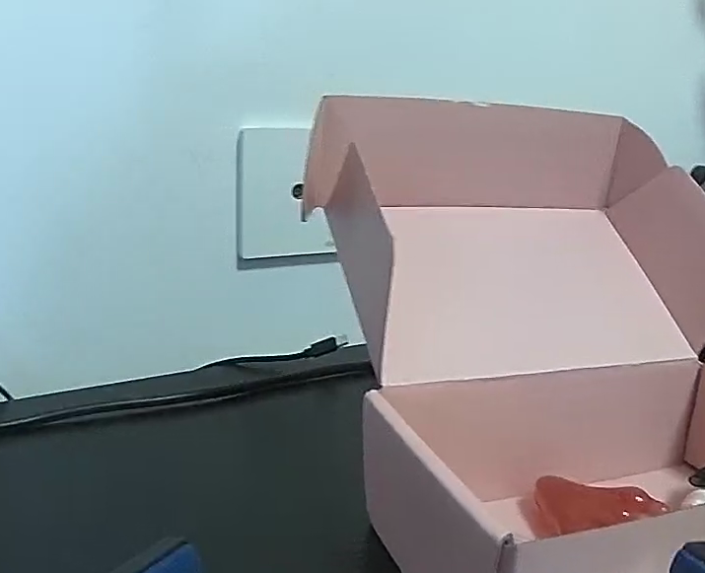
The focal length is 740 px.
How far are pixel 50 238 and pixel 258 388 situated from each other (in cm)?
16.6

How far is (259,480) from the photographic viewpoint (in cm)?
33.6

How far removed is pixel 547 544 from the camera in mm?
182

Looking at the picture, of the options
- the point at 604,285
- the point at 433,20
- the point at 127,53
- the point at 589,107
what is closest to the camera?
the point at 604,285

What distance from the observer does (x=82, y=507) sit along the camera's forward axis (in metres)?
0.304

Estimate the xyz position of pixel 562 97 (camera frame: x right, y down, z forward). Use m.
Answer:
(0.186, -0.175, 0.635)

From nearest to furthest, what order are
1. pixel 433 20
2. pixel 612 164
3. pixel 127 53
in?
pixel 612 164
pixel 127 53
pixel 433 20

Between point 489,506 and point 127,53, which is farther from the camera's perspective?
point 127,53

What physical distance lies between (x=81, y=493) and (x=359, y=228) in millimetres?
175

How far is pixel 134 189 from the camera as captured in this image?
0.467 metres

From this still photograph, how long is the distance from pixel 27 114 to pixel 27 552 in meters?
0.275

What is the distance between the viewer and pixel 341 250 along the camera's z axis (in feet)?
1.068

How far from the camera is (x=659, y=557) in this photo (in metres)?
0.197

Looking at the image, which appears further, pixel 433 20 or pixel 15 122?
pixel 433 20

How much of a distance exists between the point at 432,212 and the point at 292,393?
15.1 centimetres

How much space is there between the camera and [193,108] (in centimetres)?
47.9

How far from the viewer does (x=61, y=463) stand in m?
0.347

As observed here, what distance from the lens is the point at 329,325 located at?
1.817 feet

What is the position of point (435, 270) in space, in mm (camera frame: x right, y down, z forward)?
(38, -8, 344)

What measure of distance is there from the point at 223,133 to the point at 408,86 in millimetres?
153

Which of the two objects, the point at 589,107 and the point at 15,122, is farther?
the point at 589,107

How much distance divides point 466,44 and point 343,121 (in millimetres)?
270

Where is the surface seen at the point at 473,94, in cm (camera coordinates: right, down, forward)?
(9.6, -15.9, 58.7)
